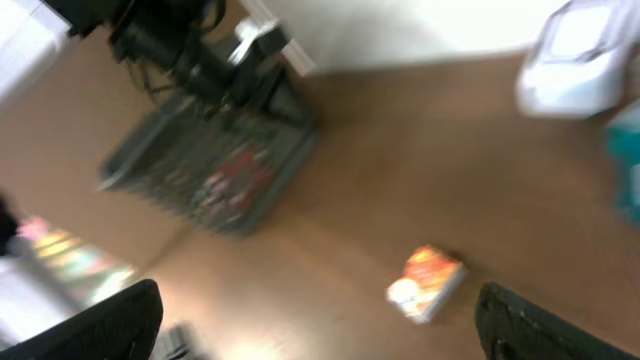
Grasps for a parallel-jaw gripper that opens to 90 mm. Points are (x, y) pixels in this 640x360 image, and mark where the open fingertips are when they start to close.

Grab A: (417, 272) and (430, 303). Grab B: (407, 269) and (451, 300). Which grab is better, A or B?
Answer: B

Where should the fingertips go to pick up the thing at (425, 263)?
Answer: [[404, 267], [450, 311]]

